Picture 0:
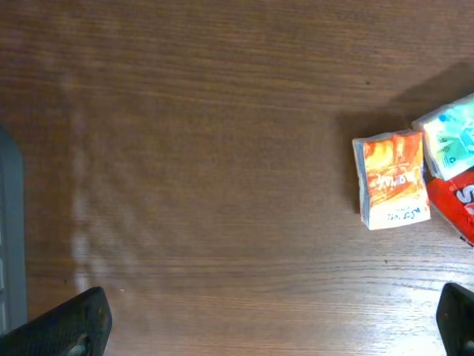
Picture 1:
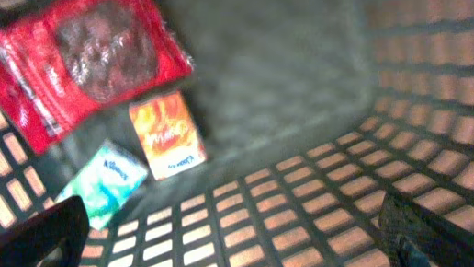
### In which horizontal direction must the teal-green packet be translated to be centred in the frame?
Right.

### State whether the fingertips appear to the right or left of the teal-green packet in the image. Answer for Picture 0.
Left.

